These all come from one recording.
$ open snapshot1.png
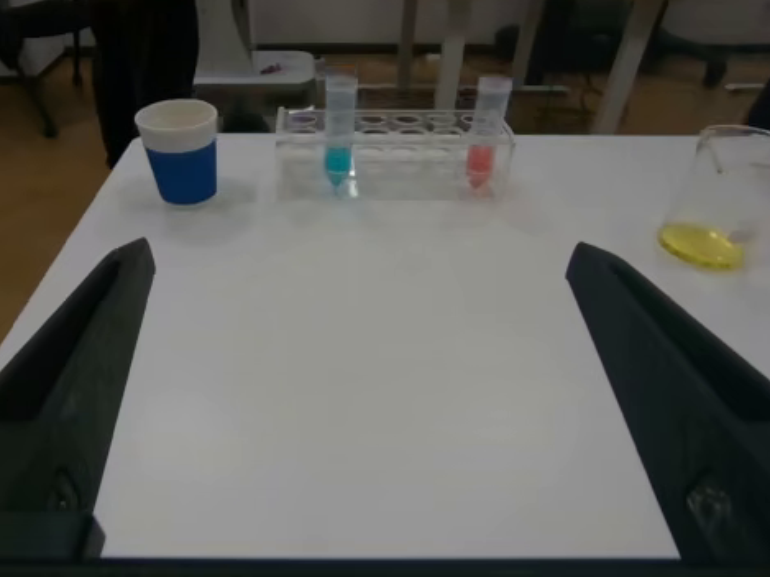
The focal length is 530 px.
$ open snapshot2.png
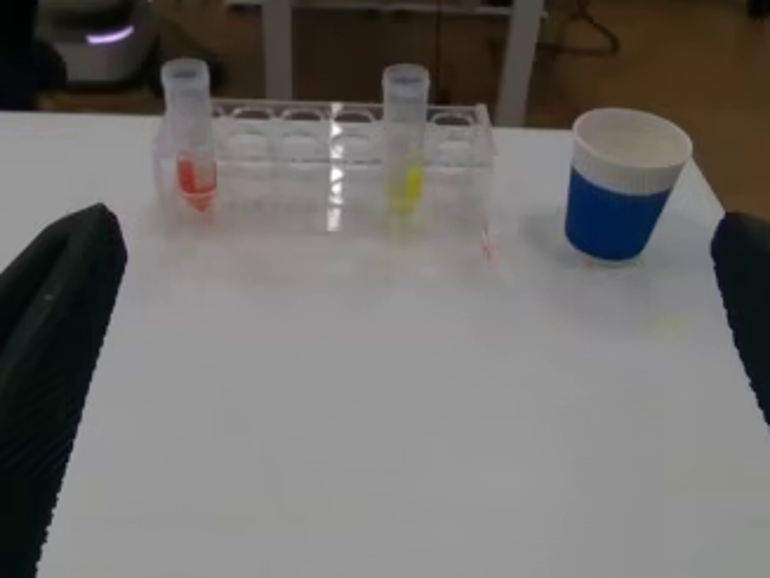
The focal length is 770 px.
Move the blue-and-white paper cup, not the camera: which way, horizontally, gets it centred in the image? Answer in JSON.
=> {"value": "left"}
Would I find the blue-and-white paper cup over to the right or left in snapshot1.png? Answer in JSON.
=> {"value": "left"}
